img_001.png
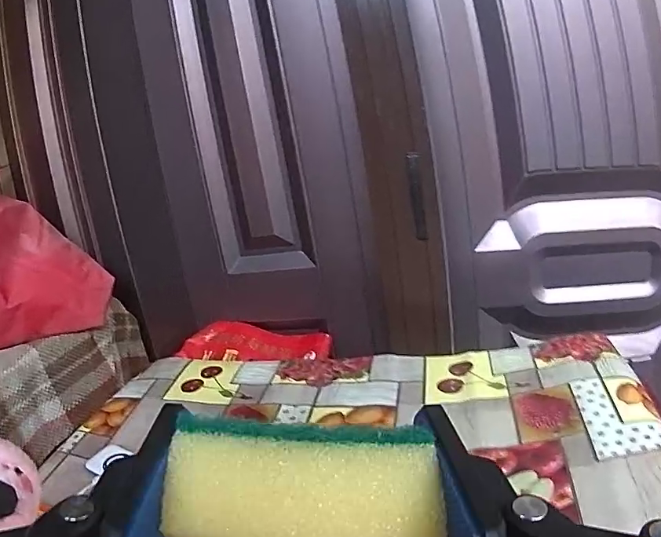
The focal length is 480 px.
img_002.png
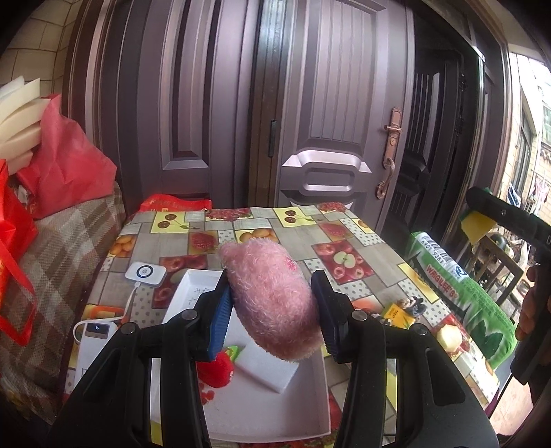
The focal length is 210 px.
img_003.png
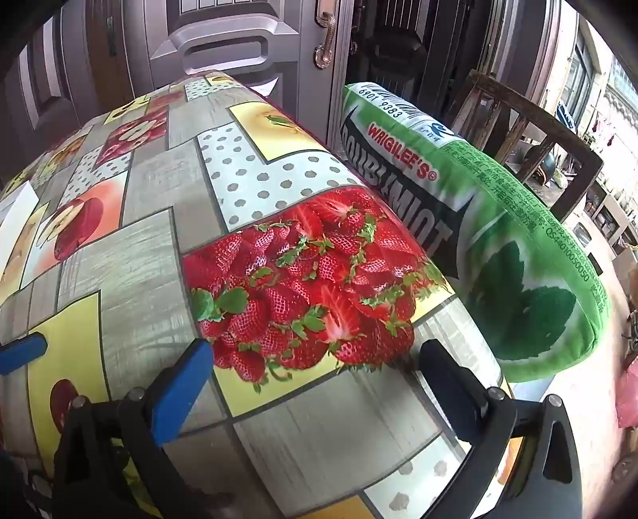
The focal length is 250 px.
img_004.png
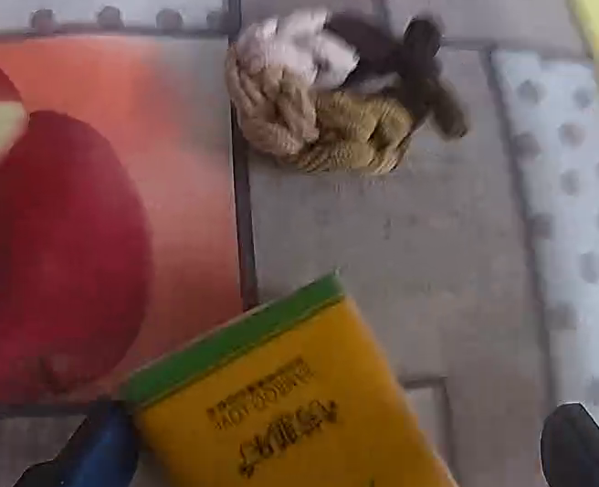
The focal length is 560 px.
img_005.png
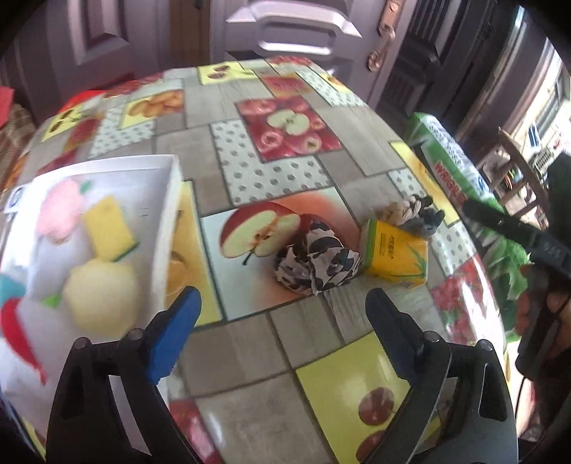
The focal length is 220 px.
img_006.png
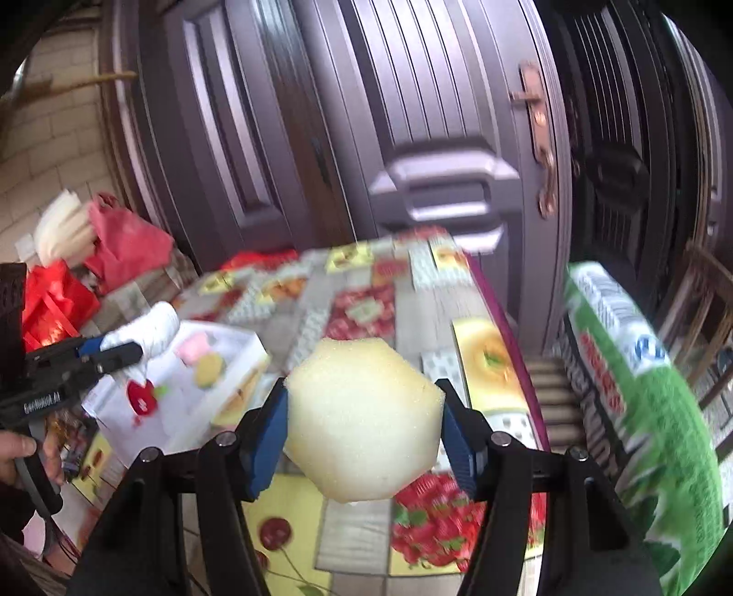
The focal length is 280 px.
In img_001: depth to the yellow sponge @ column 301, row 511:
0.089 metres.
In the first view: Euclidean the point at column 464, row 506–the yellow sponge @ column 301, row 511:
0.033 metres.
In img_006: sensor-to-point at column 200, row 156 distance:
0.868 metres.
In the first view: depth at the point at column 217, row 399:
0.720 metres.
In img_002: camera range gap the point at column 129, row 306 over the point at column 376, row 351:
0.282 metres.
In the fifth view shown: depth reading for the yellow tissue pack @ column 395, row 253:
0.184 metres.
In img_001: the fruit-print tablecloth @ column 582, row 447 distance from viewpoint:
0.477 metres.
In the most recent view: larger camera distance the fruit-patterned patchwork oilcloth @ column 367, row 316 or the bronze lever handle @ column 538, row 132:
The bronze lever handle.
